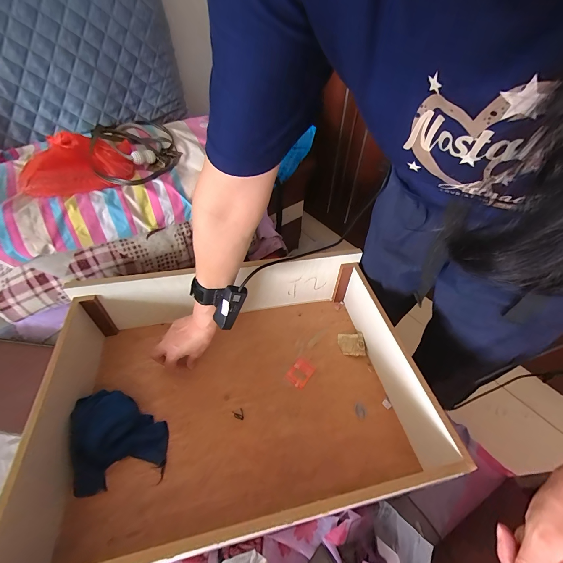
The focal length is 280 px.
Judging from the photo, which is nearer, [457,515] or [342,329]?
[457,515]

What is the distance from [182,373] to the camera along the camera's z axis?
1.814 feet

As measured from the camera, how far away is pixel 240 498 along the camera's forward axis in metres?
0.422

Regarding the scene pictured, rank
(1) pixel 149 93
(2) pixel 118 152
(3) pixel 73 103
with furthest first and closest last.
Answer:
(1) pixel 149 93, (3) pixel 73 103, (2) pixel 118 152

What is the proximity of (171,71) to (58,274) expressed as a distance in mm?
666

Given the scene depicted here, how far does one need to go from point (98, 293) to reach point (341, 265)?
491 millimetres

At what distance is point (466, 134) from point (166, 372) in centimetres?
57.9

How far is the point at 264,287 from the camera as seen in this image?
61.5 cm

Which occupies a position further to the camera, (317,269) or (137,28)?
(137,28)

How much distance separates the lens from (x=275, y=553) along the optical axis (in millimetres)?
384

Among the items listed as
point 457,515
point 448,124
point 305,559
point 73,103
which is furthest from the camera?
point 73,103

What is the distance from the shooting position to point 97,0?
66.2 centimetres

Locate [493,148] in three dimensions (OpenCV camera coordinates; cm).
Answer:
(14.2, -8.9, 18.7)

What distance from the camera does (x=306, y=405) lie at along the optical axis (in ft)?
1.719

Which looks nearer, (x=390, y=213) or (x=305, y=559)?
(x=305, y=559)

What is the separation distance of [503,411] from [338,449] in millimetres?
857

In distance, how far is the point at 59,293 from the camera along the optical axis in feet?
1.847

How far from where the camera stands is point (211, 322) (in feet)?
1.565

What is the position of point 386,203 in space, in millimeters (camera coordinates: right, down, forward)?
(189, -140, 503)

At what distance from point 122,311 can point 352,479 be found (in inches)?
20.87

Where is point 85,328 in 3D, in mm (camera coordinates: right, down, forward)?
(-364, 88, 520)

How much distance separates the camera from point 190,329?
503 millimetres

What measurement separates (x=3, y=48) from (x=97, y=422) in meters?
0.821
